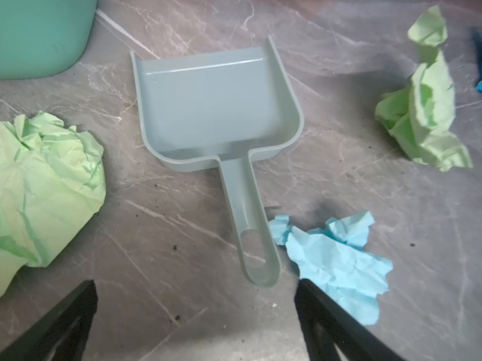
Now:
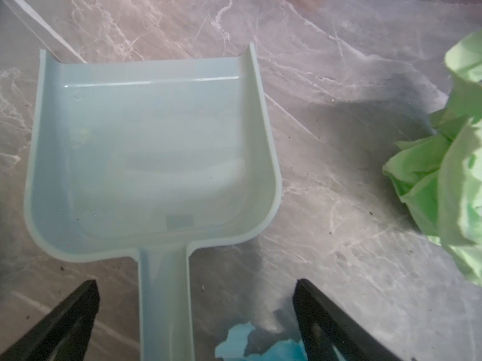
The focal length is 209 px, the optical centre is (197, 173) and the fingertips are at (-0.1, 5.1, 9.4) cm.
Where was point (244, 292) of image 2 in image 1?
[282, 200]
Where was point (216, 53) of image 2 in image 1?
[246, 46]
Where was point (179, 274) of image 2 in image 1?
[245, 171]
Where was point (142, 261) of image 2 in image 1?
[219, 164]
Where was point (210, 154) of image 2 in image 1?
[250, 108]
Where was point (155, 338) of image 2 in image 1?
[237, 209]
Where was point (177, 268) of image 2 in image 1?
[244, 167]
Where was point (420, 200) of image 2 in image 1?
[403, 130]
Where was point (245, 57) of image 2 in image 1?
[266, 44]
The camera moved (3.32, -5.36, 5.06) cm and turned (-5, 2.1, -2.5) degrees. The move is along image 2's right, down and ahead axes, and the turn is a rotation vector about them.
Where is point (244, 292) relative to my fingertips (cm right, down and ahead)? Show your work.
In image 1: (282, 200)
Lens distortion: small
With the camera's turn undone = (282, 200) rotated by (5, -2.1, 2.5) degrees = (272, 185)
Parallax in y = 185 − 292 = -107 px
Pixels from centre = 185 − 173 = 12 px
Depth = (focal length × move down − pixels from centre × move ahead) / parallax = (209 × (-5.36) − 12 × 5.06) / (-107) = (-1120.24 − 60.72) / (-107) = -1180.96 / (-107) = 11.0 cm
Right of the camera ≈ 2.5 cm
Down from the camera ≈ 5.9 cm
Offset = (right, down, depth) − fingertips = (2.5, 5.9, 11.0) − (-0.1, 5.1, 9.4) = (2.6, 0.8, 1.6) cm
Between the fingers? maybe
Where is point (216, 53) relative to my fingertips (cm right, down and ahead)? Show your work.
In image 1: (246, 46)
Lens distortion: small
With the camera's turn undone = (246, 46) rotated by (5, -2.1, 2.5) degrees = (247, 23)
Parallax in x = 247 − 216 = 31 px
Pixels from centre = 247 − 197 = 50 px
Depth = (focal length × move right − pixels from centre × move ahead) / parallax = (209 × 3.32 − 50 × 5.06) / 31 = (693.88 − 253) / 31 = 440.88 / 31 = 14.2 cm
Right of the camera ≈ 1.3 cm
Down from the camera ≈ -7.6 cm
Offset = (right, down, depth) − fingertips = (1.3, -7.6, 14.2) − (-0.1, 5.1, 9.4) = (1.4, -12.7, 4.8) cm
Between the fingers? no
